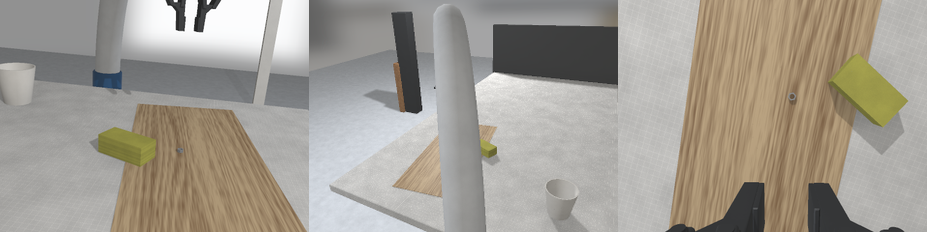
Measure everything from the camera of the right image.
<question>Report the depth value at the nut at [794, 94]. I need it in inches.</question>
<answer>about 11.5in</answer>
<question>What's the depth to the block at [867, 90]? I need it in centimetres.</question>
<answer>about 26.2cm</answer>
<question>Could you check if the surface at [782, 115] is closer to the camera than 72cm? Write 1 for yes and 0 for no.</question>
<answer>1</answer>
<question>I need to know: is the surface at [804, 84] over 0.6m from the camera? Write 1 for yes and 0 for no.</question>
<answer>0</answer>
